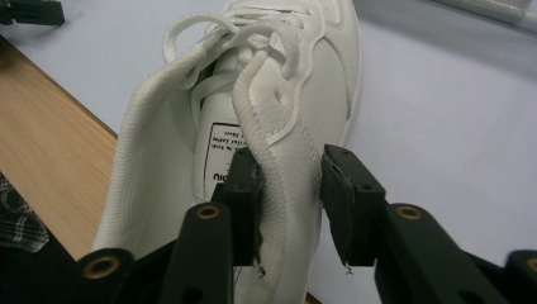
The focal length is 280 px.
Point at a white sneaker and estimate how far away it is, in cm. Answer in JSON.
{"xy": [276, 89], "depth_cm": 9.0}
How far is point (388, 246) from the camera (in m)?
0.068
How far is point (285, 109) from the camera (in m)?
0.089
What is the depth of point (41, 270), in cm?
28.8
